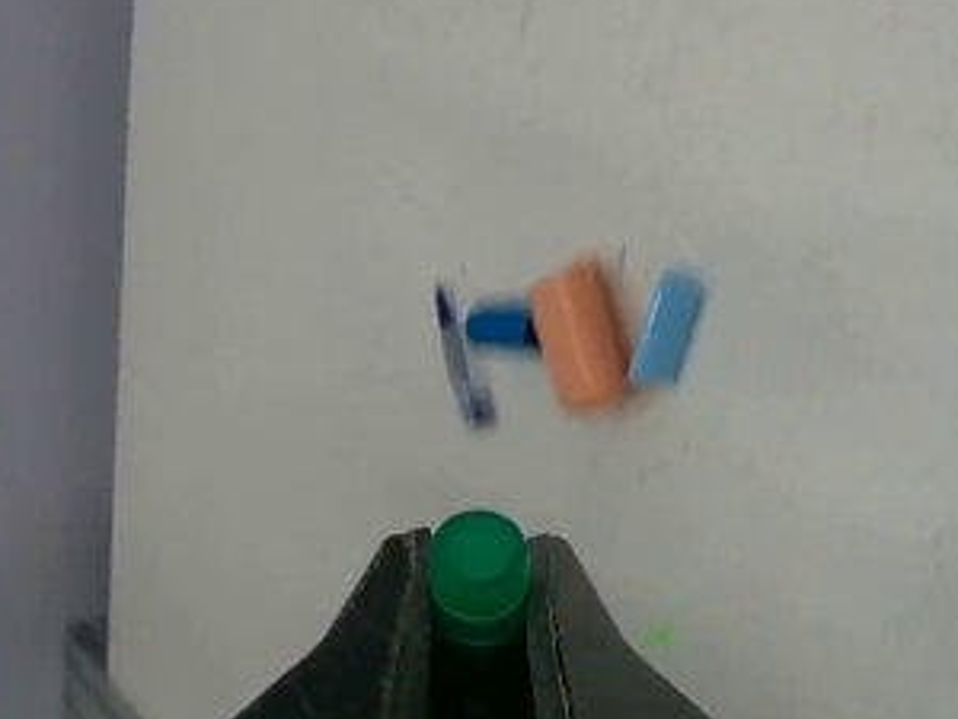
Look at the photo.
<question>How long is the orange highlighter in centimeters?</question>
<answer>4 centimetres.</answer>
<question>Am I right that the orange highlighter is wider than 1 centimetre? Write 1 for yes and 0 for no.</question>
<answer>1</answer>
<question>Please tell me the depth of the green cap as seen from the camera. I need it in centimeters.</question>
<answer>11 centimetres.</answer>
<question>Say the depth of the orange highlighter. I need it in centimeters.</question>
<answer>36 centimetres.</answer>
